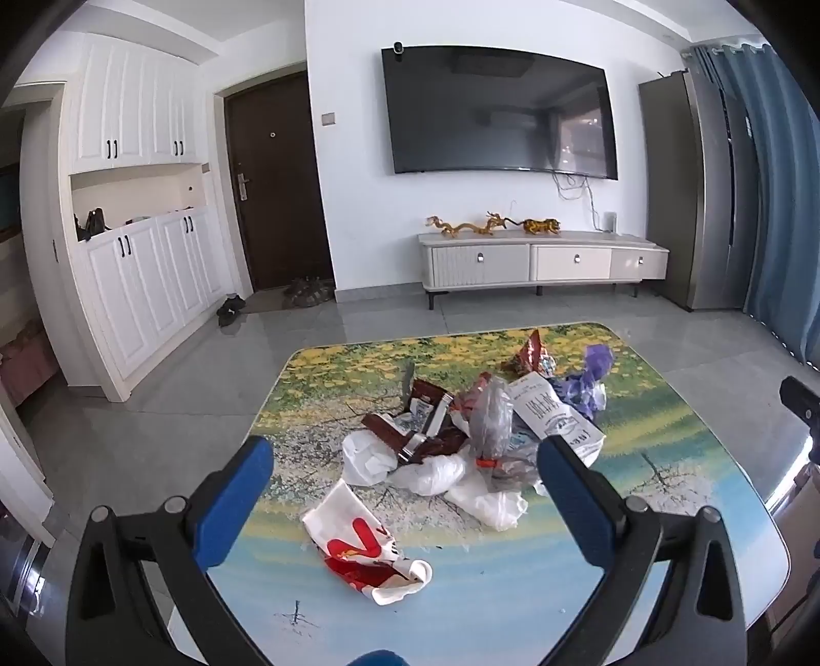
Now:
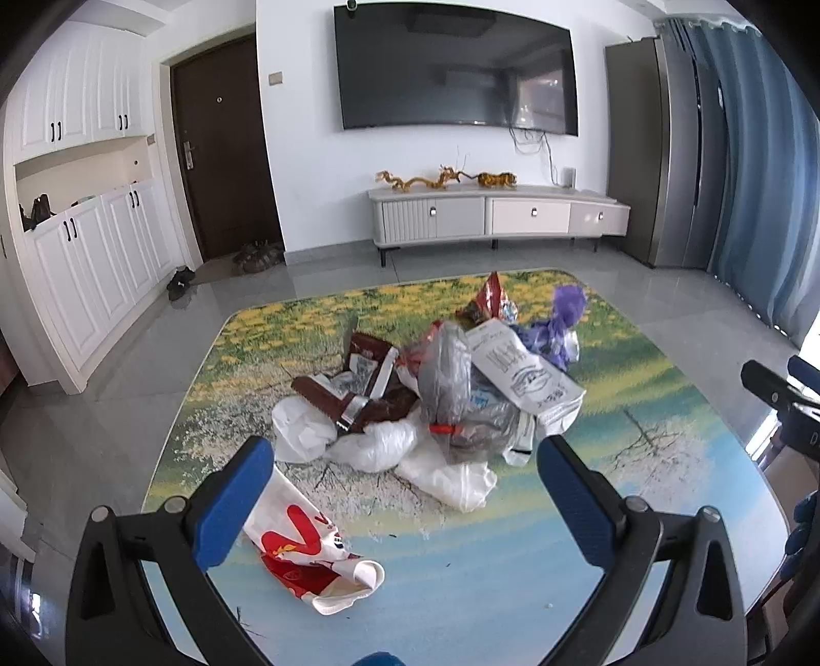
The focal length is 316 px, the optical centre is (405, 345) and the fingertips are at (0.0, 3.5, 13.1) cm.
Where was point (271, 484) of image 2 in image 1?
[342, 500]
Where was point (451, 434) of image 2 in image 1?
[493, 467]
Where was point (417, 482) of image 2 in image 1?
[462, 505]
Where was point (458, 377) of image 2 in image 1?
[502, 421]
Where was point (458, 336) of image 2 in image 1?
[503, 389]
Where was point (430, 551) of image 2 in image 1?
[469, 561]
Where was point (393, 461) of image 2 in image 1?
[444, 487]
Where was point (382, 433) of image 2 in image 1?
[437, 464]
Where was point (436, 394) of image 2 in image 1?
[483, 435]
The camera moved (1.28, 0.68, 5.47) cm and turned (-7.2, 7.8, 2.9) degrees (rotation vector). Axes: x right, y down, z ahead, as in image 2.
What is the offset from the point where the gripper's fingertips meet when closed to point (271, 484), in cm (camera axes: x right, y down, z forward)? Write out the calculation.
In image 1: (342, 500)
Lens distortion: too large to triangulate
Depth ≈ 18.8 cm
Right of the camera ≈ -9.2 cm
Down from the camera ≈ 9.6 cm
Offset = (right, down, depth) − fingertips = (-9.2, 9.6, 18.8) − (0.0, 3.5, 13.1) = (-9.2, 6.1, 5.7) cm
Between the fingers? no
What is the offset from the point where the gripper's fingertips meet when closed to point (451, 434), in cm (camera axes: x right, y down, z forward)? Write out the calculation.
In image 1: (493, 467)
Lens distortion: too large to triangulate
Depth ≈ 21.1 cm
Right of the camera ≈ 3.1 cm
Down from the camera ≈ 6.1 cm
Offset = (right, down, depth) − fingertips = (3.1, 6.1, 21.1) − (0.0, 3.5, 13.1) = (3.1, 2.6, 8.0) cm
Between the fingers? no
